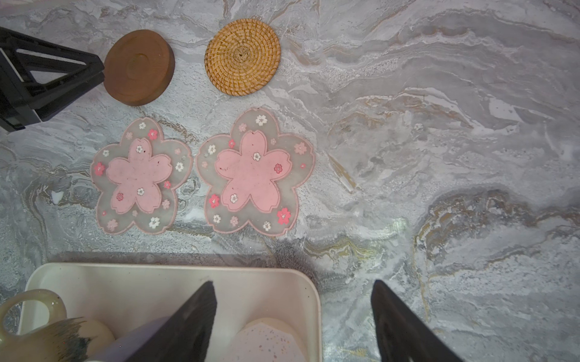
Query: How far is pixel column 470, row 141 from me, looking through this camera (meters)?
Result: 0.227
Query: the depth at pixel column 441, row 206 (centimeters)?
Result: 22.2
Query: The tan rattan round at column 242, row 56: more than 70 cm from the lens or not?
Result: nope
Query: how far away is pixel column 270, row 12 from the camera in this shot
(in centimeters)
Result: 29.0
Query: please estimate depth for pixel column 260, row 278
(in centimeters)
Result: 23.4
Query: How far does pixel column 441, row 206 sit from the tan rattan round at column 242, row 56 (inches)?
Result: 11.9
